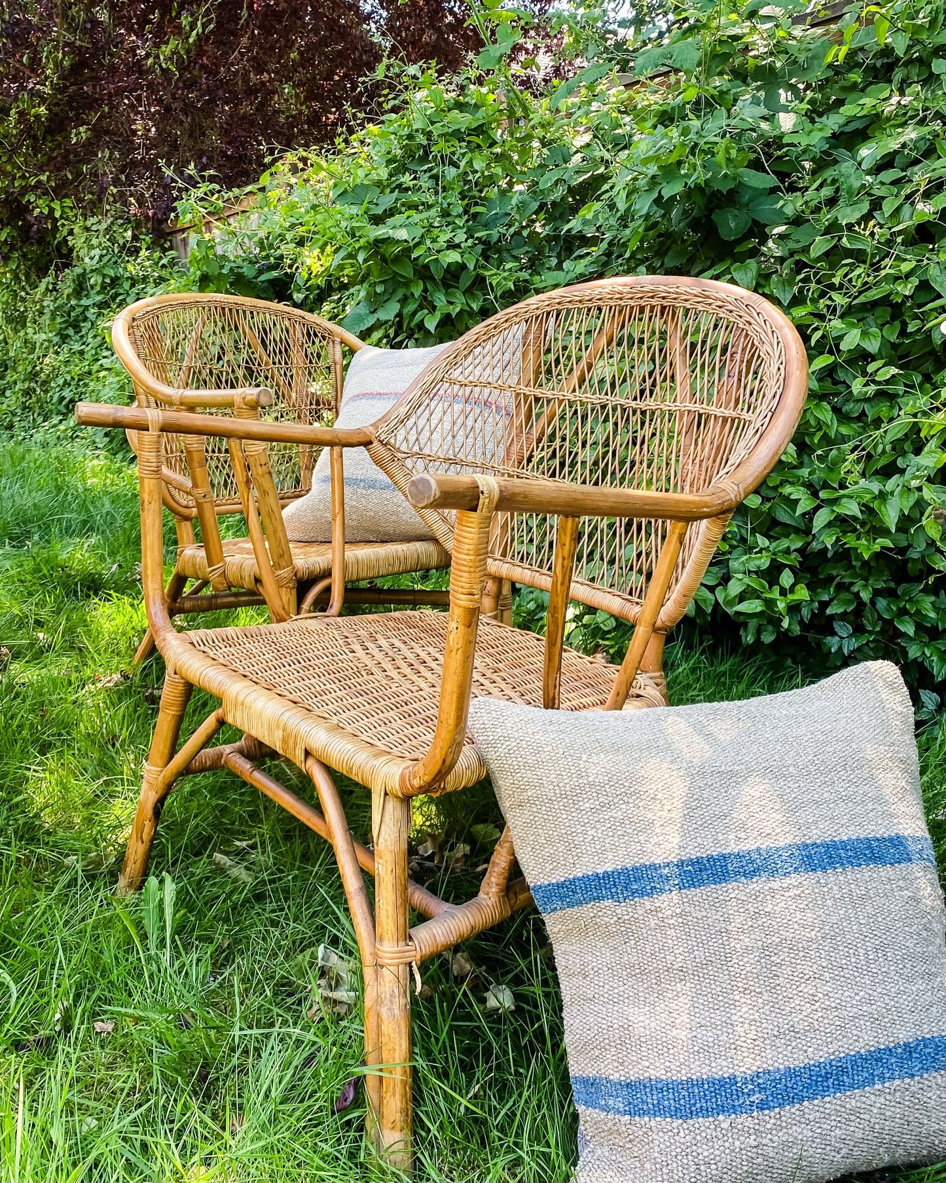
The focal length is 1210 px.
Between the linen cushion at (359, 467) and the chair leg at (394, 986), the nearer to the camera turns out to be the chair leg.
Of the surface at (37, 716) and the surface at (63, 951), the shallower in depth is the surface at (63, 951).
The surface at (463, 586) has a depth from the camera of 1.11 m.
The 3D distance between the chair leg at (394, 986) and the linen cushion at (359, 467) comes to 1.08 m.
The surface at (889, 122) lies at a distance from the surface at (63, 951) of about 1.67 m.
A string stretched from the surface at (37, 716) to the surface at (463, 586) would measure 1.16 m.
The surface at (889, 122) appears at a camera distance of 1.84 m.
